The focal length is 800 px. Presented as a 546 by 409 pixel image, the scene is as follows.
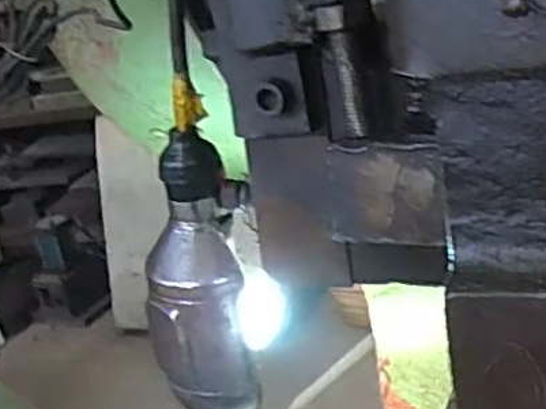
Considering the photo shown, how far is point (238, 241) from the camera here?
0.511m

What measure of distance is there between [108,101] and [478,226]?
429mm

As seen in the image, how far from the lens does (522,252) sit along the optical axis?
0.283 metres

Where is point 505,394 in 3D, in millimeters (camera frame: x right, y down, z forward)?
(84, 68, 282)

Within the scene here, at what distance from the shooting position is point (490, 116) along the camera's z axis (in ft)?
0.883

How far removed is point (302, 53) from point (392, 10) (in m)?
0.117

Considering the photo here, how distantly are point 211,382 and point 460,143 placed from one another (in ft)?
0.966

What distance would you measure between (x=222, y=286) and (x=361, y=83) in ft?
0.607

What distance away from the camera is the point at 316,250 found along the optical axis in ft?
8.209

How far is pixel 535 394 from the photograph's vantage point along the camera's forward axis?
27.6cm

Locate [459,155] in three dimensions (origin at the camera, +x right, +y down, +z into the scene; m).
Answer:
(0.067, -0.018, 0.280)

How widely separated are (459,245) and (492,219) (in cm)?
1.6

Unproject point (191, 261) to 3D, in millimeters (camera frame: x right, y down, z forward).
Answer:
(-49, 35, 491)

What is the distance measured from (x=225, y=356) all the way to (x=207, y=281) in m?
0.054

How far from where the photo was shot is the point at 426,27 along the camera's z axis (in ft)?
0.854

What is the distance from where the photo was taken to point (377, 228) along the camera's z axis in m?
0.374

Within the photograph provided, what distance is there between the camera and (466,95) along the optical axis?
0.888 ft

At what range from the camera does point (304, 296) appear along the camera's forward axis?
2.605 m
